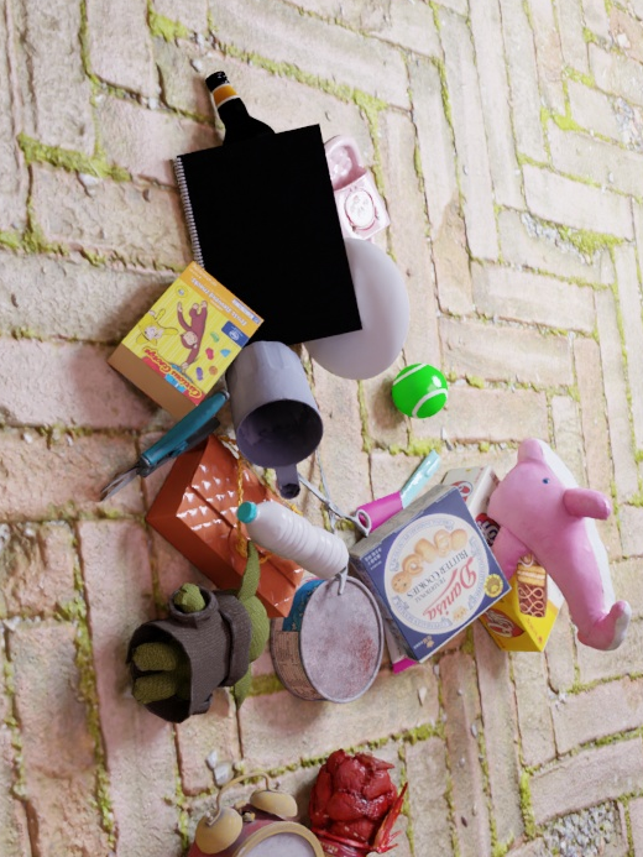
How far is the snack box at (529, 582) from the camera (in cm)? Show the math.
Edge pixels: (485, 467), (531, 652)
Actual span across the line of sight ≈ 23.7 cm
Span in the image = √((531 − 485)² + (652 − 467)²) = 191 px
Focal length ≈ 1130 px
Depth = focal length × actual span / span in the image = 1130 × 23.7 / 191 = 140.2 cm
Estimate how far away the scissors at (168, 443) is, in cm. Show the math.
Edge pixels: (102, 501), (228, 395)
Actual span across the line of sight ≈ 14.9 cm
Span in the image = √((228 − 102)² + (501 − 395)²) = 165 px
Depth = focal length × actual span / span in the image = 1130 × 14.9 / 165 = 102.0 cm
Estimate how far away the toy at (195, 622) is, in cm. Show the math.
Edge pixels: (252, 544), (150, 712)
Actual span across the line of sight ≈ 17.9 cm
Span in the image = √((252 − 150)² + (712 − 544)²) = 197 px
Depth = focal length × actual span / span in the image = 1130 × 17.9 / 197 = 102.7 cm
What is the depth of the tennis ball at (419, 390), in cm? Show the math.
Edge pixels: (390, 390), (448, 390)
Actual span across the line of sight ≈ 6.8 cm
Span in the image = 448 − 390 = 58 px
Depth = focal length × actual span / span in the image = 1130 × 6.8 / 58 = 132.5 cm
